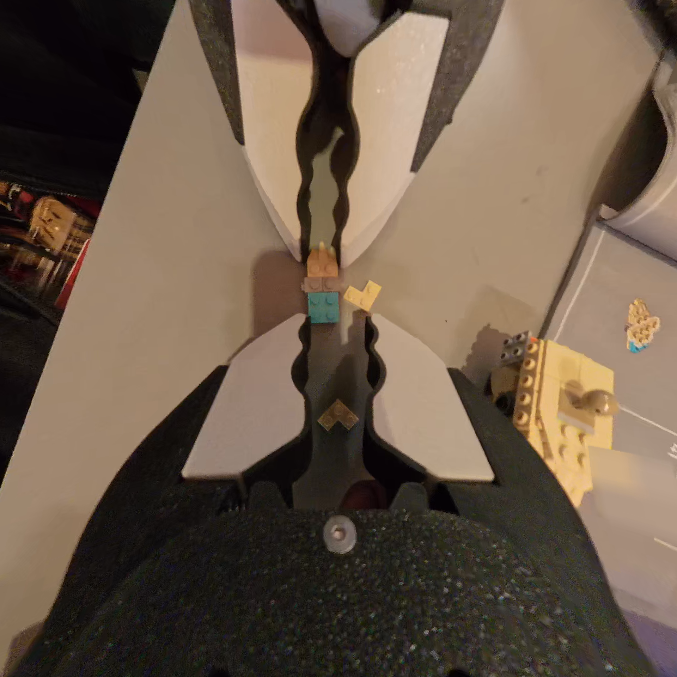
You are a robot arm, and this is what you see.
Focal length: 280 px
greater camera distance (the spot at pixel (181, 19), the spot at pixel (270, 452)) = the spot at pixel (181, 19)
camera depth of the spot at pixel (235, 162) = 0.16 meters
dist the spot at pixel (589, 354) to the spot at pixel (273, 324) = 0.18 meters
